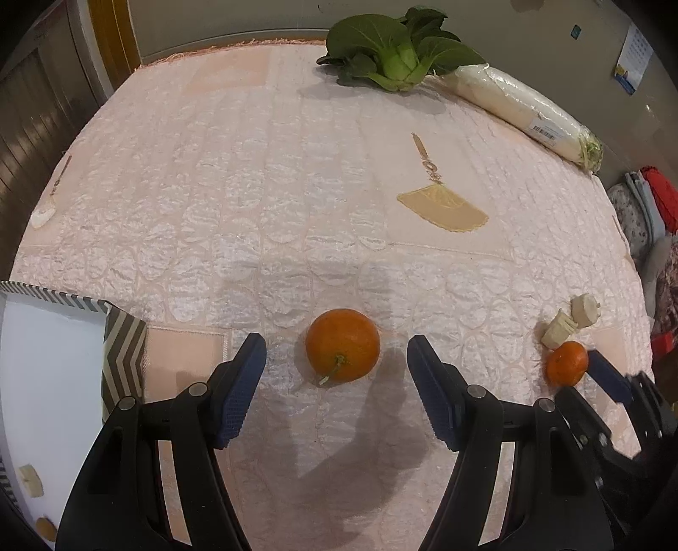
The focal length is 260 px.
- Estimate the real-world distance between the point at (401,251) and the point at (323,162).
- Approximately 3.3in.
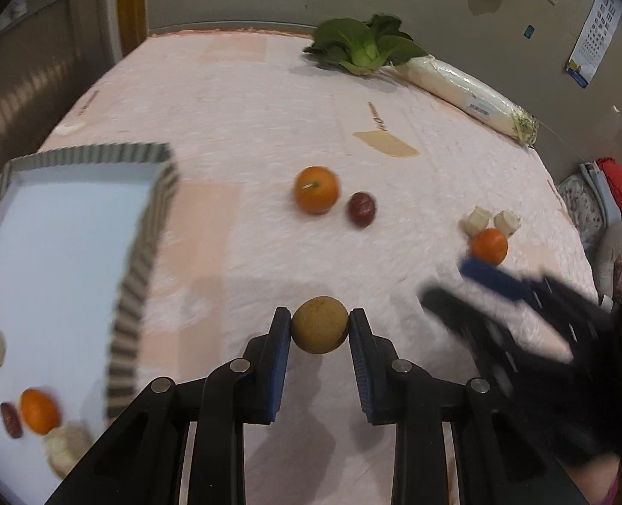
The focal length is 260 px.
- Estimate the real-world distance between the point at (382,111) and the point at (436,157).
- Approximately 3.5in.
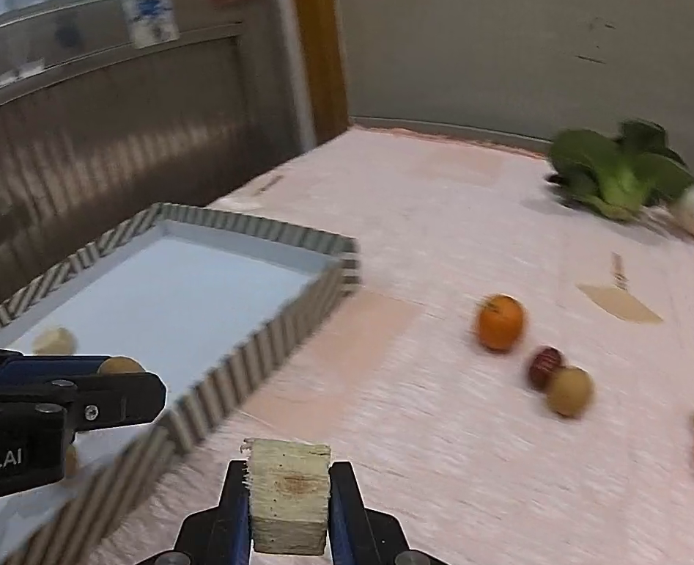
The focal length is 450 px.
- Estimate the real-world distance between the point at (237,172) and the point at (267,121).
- Approximately 4.5in.
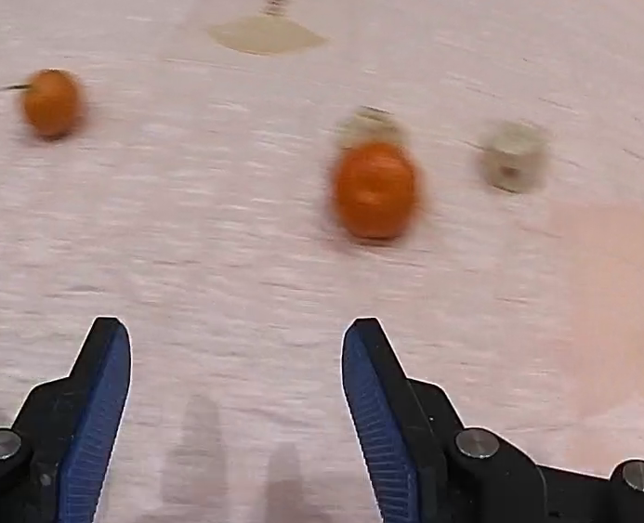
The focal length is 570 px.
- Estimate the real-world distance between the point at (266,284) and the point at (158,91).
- Approximately 5.4in.
